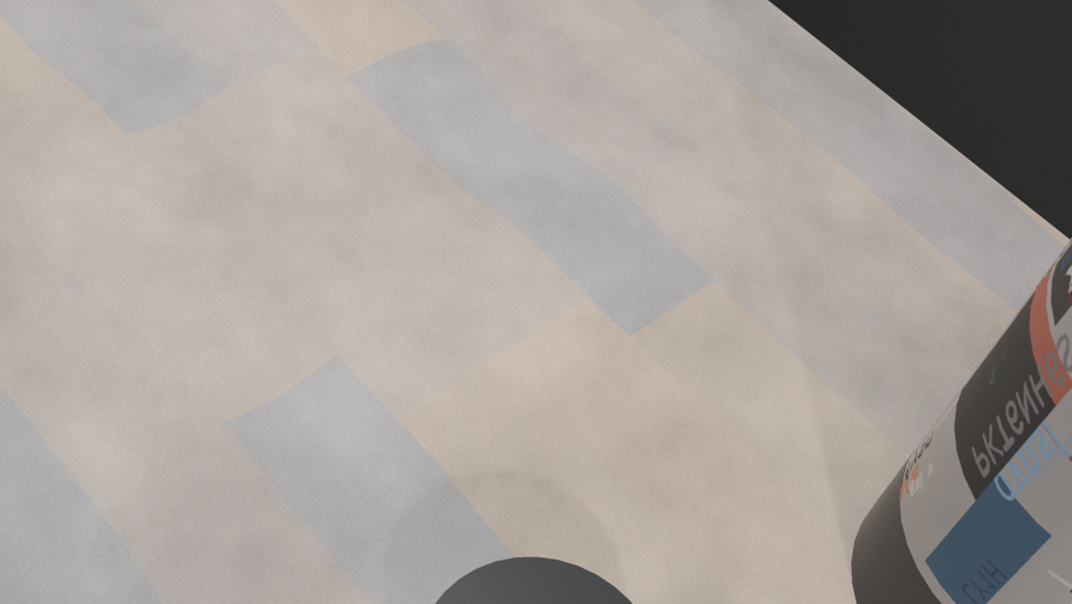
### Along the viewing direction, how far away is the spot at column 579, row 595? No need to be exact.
Approx. 41 centimeters.

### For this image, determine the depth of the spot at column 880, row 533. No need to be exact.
Approx. 43 centimeters.

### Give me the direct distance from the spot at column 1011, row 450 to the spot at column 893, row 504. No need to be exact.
Approx. 7 centimeters.

